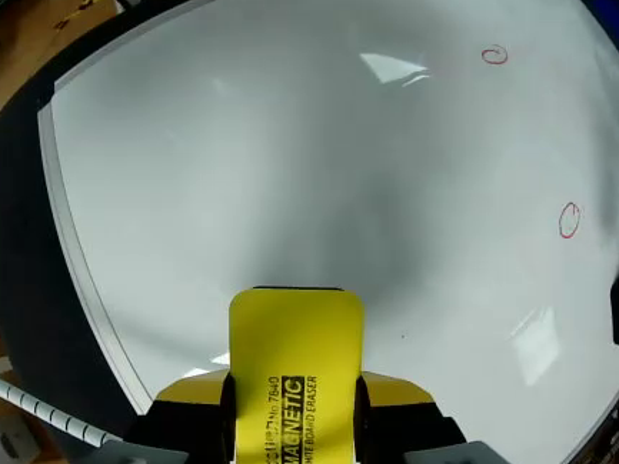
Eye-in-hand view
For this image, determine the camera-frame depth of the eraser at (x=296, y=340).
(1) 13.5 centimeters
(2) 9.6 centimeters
2

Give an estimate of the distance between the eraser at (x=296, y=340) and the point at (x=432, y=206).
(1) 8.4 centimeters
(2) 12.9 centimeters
2

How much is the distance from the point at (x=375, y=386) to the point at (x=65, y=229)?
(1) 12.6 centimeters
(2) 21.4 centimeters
2

